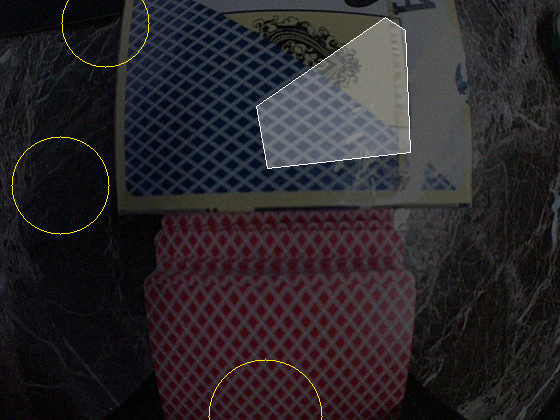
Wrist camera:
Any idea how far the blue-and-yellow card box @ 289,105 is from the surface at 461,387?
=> approximately 13.1 cm
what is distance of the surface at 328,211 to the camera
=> approximately 6.6 cm
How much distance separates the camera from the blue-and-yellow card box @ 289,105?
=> approximately 6.3 cm
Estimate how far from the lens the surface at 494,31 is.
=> approximately 7.7 cm
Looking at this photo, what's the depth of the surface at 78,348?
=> approximately 9.5 cm
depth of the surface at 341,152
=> approximately 6.4 cm
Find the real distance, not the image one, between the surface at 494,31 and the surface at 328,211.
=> approximately 9.8 cm
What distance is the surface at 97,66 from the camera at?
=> approximately 8.1 cm
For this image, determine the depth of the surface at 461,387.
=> approximately 9.6 cm
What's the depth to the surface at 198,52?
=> approximately 6.1 cm
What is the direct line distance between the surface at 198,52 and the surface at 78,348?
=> approximately 11.6 cm
